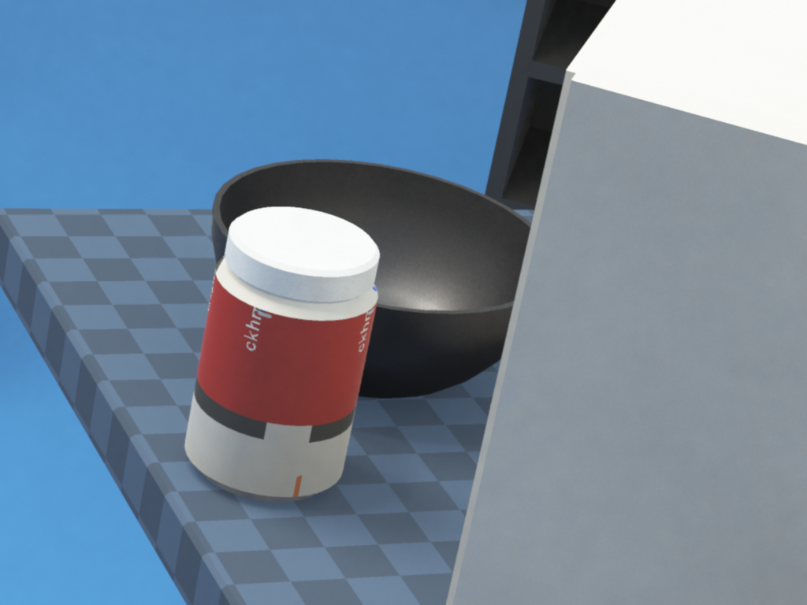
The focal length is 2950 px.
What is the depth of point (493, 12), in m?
3.96
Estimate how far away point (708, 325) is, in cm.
93.0
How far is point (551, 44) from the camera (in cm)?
294.1
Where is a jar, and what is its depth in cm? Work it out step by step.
Location: (283, 354)
Edges: (253, 499), (311, 210)
Size in the image = √((311 - 253)² + (499 - 210)²) = 295 px
Physical size ≈ 12.0 cm
Distance = focal length · physical size / size in the image = 2950 · 12.0 / 295 = 120.0 cm
